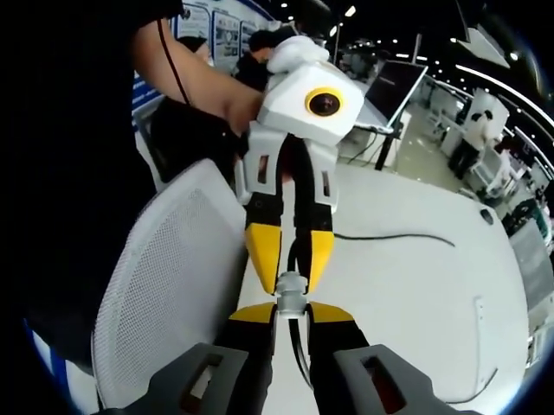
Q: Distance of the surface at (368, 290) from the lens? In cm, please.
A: 29.1 centimeters
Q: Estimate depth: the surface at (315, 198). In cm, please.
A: 14.4 centimeters
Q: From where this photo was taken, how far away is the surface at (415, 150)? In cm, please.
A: 241.2 centimeters
